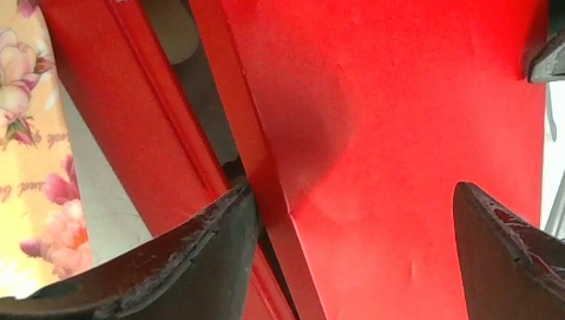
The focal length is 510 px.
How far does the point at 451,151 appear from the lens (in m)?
0.20

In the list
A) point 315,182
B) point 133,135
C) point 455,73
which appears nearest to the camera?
point 315,182

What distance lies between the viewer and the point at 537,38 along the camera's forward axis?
244 millimetres

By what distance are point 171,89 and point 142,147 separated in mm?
36

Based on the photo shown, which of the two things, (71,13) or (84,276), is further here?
(71,13)

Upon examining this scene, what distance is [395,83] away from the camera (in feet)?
0.54

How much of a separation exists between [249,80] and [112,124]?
0.07 metres

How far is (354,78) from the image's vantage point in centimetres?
14.9

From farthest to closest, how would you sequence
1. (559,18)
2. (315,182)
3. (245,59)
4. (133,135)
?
(559,18), (133,135), (315,182), (245,59)

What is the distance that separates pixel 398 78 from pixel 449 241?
0.08 metres

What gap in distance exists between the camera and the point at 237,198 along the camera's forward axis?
0.13m

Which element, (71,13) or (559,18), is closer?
(71,13)

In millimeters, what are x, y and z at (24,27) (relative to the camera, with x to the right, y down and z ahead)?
(-77, -40, 164)

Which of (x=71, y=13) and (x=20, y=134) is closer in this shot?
(x=71, y=13)

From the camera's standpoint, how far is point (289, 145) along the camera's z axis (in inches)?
5.37

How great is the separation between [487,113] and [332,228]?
0.11 meters

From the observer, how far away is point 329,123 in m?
0.15

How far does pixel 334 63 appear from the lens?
0.466 feet

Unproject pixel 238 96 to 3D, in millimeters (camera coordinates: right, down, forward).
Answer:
(-10, -16, 128)

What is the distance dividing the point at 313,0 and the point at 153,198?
9.4 cm

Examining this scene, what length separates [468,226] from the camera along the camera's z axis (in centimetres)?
12.4

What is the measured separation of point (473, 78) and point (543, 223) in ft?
1.25

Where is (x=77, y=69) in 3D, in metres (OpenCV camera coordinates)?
(-0.063, -0.029, 0.169)
